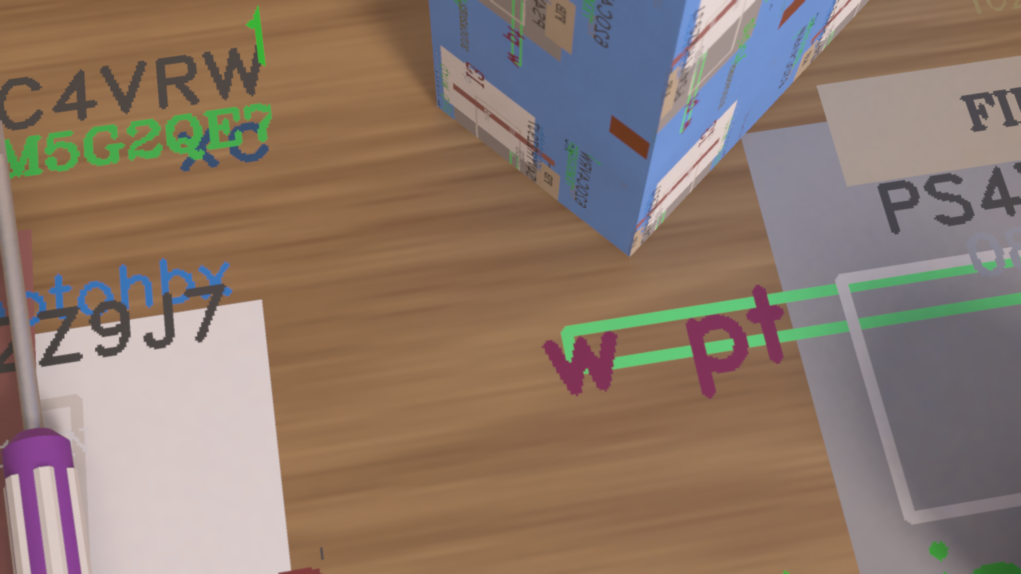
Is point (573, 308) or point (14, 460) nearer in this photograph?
point (14, 460)

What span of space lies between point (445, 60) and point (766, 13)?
7.5 cm

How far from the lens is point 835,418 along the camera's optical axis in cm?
29.4

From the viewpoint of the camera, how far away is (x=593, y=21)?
0.791ft

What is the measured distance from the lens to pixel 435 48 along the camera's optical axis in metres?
0.299

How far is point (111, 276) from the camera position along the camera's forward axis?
30.5 centimetres

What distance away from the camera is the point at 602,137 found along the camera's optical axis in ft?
0.894

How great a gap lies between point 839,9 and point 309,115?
0.421 ft

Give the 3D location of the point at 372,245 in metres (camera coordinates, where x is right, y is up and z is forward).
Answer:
(-0.032, 0.010, 0.309)

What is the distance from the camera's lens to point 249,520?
284 mm

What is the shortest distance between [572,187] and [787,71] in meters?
0.059

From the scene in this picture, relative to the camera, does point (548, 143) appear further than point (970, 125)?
No

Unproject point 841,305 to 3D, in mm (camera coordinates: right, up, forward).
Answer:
(75, -4, 304)

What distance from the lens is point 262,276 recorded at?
0.306 meters

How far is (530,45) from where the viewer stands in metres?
0.265

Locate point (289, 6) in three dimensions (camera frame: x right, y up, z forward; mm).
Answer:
(-55, 70, 335)

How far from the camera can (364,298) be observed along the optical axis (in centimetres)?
30.4

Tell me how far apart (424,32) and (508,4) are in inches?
3.01

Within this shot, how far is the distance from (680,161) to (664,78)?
49 mm

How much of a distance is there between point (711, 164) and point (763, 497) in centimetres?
7.9
